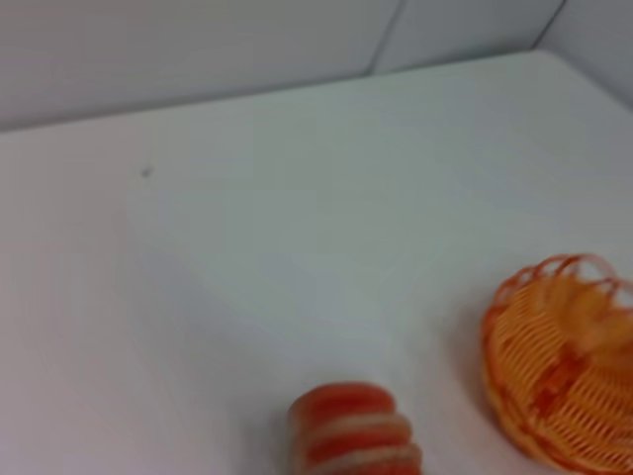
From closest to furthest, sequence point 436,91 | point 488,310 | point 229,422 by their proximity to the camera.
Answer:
point 229,422, point 488,310, point 436,91

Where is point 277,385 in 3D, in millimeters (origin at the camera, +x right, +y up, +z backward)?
(-17, -76, -316)

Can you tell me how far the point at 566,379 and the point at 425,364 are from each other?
3.80 inches

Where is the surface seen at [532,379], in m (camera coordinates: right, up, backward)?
(0.138, -0.086, -0.376)

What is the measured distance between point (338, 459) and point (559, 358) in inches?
8.08

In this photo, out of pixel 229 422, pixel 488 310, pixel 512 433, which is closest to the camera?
pixel 229 422

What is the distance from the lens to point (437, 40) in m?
0.621

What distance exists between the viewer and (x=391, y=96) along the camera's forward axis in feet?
1.856

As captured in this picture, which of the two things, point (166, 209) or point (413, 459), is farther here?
point (166, 209)

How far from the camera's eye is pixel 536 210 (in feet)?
1.717

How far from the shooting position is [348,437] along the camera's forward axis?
26.2 cm

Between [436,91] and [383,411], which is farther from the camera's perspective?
[436,91]

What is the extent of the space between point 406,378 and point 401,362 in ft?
0.034

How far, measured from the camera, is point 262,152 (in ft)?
1.440

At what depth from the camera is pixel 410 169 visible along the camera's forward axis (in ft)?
1.626

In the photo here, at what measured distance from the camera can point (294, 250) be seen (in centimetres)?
38.5

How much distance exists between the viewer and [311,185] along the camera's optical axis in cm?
43.4

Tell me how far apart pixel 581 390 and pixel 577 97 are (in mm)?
462

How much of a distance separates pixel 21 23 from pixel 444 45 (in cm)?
44.3

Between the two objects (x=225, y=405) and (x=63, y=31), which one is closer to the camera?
(x=225, y=405)

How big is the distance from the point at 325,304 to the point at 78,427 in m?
0.154

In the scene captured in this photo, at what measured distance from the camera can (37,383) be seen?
10.75 inches

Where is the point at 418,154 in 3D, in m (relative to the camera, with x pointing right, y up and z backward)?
(0.093, 0.073, -0.514)
